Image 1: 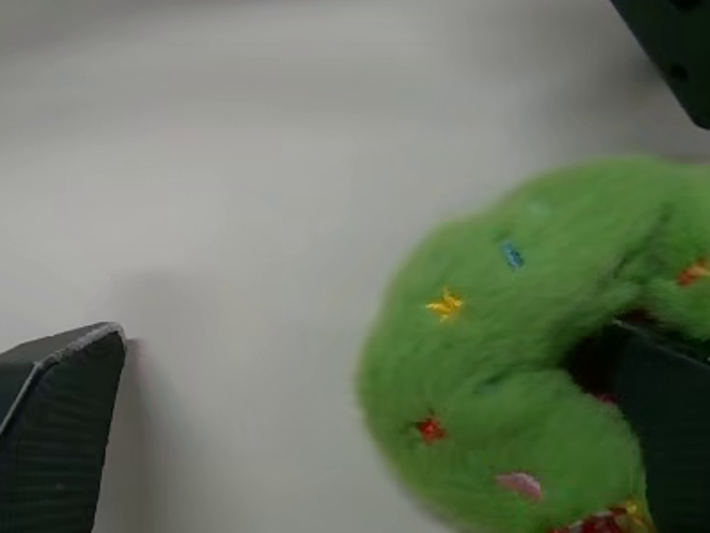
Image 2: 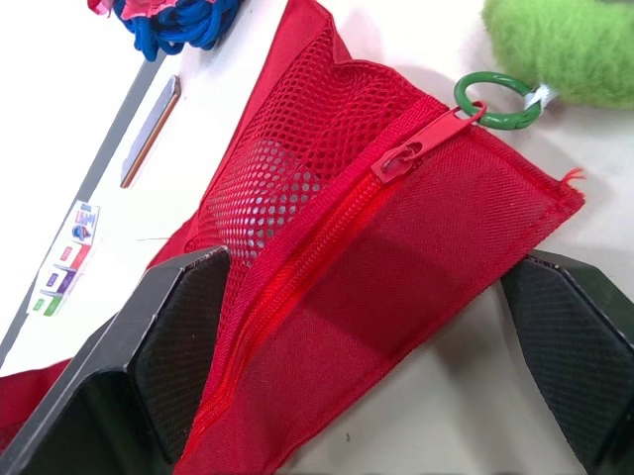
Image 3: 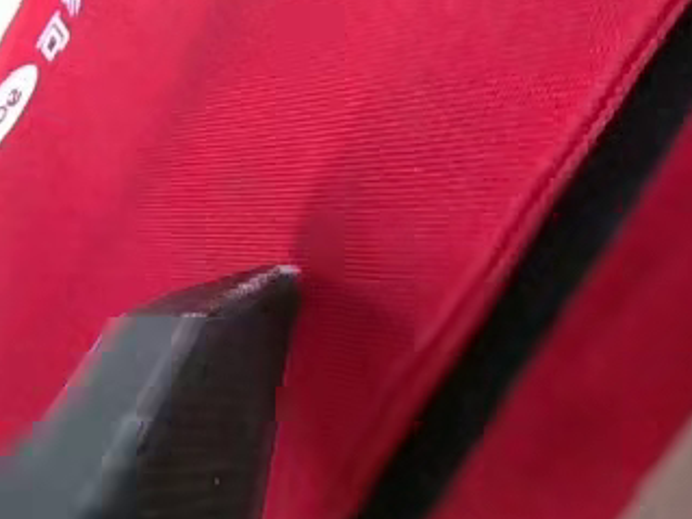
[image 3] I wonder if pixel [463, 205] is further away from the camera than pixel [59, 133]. No.
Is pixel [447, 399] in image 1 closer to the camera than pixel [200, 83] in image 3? Yes.
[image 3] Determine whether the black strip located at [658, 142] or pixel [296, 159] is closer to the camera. The black strip located at [658, 142].
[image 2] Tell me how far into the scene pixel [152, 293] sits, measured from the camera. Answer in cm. 6.9 centimeters.
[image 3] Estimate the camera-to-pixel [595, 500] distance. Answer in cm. 9.0 centimeters.
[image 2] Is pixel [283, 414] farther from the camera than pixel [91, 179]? No.
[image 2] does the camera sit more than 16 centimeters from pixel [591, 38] No.
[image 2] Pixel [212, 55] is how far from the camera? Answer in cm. 40.6 centimeters.
